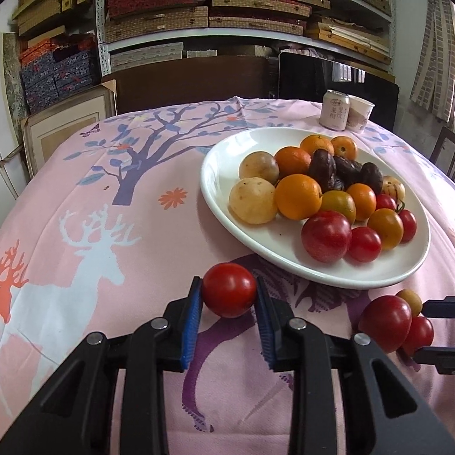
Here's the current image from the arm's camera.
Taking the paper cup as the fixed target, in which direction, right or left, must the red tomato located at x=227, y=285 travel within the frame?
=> Right.
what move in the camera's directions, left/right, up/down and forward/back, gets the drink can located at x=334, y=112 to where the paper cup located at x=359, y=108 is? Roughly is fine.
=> Right 67 mm, up 20 mm and back 16 mm.
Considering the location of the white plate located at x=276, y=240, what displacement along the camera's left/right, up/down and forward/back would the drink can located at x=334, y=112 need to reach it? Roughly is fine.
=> Left 198 mm, down 270 mm and back 210 mm.
